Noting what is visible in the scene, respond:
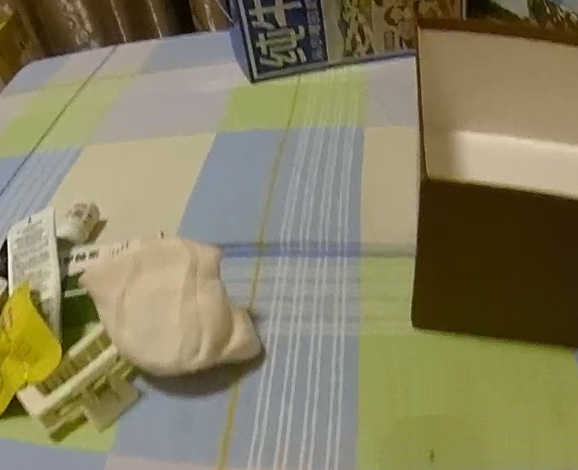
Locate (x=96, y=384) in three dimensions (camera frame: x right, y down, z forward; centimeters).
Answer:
(-11.6, 8.9, 31.7)

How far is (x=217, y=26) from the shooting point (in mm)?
1637

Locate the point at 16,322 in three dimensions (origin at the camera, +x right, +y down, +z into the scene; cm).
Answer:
(-17.8, 5.3, 33.4)

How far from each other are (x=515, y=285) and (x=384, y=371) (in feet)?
0.32

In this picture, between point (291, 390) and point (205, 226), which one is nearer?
point (291, 390)

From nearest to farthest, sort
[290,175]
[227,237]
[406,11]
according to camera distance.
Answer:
[227,237]
[290,175]
[406,11]

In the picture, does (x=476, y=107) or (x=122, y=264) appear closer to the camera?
(x=122, y=264)

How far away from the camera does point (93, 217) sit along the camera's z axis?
459mm

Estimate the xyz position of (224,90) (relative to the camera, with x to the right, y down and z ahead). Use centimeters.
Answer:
(-6.8, -16.7, 63.1)

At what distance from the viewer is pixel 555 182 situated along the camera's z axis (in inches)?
18.08

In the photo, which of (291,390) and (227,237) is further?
(227,237)

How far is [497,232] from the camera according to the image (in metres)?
0.29

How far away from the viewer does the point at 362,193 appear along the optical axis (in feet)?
1.54

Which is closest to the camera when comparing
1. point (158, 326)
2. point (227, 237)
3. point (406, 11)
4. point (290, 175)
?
point (158, 326)

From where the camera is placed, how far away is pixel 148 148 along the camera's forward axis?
55.6 centimetres

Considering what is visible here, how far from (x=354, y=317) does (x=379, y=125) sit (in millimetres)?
244

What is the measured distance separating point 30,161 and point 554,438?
0.56m

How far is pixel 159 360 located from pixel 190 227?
0.16m

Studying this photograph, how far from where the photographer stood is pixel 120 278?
0.33m

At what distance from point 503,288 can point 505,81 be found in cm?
24.3

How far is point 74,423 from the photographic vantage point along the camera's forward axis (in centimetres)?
32.1

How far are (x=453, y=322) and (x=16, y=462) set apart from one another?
0.29 m

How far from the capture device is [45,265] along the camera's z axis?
1.246 feet
